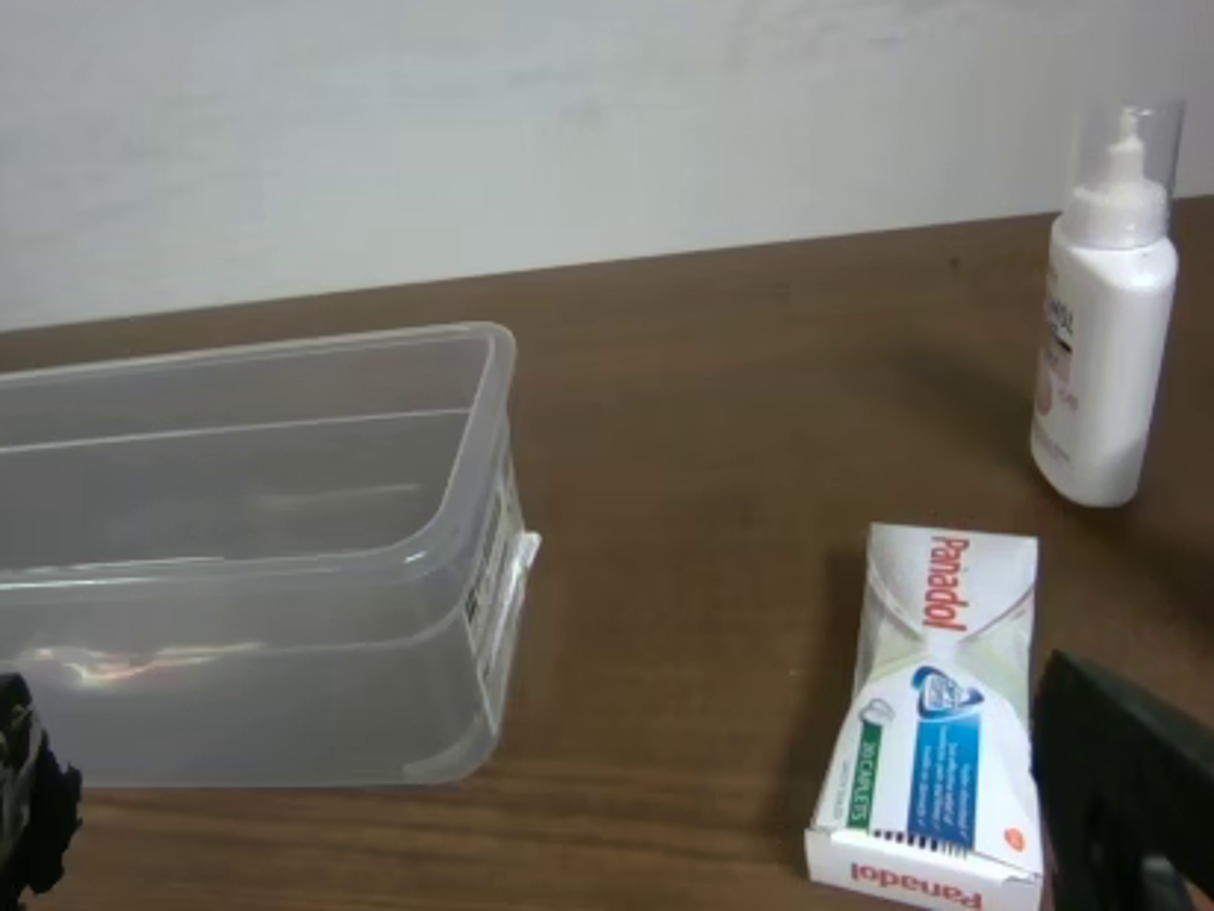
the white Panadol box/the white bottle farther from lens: the white bottle
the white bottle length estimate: 14 cm
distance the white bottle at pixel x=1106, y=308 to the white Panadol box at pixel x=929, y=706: 15 cm
